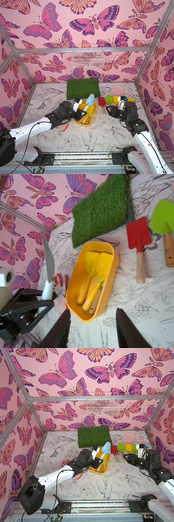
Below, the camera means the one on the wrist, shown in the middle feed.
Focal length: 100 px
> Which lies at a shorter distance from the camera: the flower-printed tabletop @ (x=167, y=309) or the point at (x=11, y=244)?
The flower-printed tabletop @ (x=167, y=309).
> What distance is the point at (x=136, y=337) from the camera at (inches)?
Approximately 2.4 inches.
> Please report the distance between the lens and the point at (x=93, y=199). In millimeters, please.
Approximately 488 millimeters.
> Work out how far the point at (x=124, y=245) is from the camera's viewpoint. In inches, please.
Approximately 13.5 inches.
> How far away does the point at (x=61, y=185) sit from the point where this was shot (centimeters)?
Approximately 52.9 centimeters.
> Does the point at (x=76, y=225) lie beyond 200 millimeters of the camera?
Yes.
